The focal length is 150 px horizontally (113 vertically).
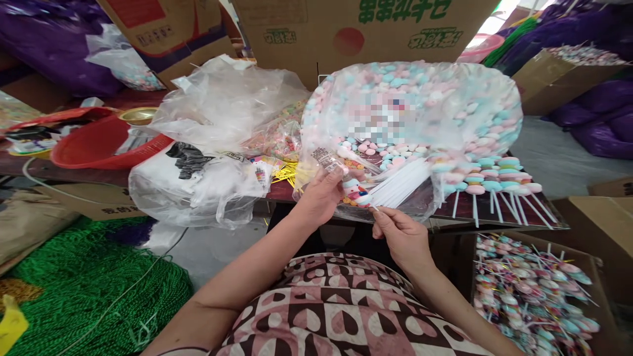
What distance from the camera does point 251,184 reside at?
38.7cm

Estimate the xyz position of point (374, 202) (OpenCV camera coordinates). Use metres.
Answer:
(0.131, 0.071, 0.340)

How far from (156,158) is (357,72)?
1.940 ft

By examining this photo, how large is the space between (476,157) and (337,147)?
32.1cm

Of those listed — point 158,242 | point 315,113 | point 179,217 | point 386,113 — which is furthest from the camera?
point 158,242

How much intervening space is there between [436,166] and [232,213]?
0.465 meters

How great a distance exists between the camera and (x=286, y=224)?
228 millimetres

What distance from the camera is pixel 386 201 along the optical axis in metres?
0.336

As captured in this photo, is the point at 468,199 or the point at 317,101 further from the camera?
the point at 317,101

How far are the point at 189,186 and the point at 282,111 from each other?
0.381 meters

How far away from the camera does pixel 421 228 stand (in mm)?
230

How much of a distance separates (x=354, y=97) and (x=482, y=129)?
1.047 ft

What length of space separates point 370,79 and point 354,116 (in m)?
0.124

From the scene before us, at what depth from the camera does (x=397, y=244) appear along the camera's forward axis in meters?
0.224

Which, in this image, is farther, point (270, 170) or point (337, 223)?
point (337, 223)

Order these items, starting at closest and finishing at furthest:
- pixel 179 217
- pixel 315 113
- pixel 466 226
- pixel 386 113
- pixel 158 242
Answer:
1. pixel 179 217
2. pixel 386 113
3. pixel 315 113
4. pixel 466 226
5. pixel 158 242

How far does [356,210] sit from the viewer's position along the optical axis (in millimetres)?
334

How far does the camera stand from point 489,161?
1.124ft

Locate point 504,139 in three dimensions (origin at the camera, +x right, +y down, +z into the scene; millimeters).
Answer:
(422, -115, 344)

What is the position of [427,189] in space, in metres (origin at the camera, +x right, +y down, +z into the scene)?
(0.255, 0.034, 0.348)

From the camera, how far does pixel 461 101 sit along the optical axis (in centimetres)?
32.1

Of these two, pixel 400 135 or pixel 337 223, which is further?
pixel 337 223

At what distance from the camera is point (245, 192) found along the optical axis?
1.188 feet
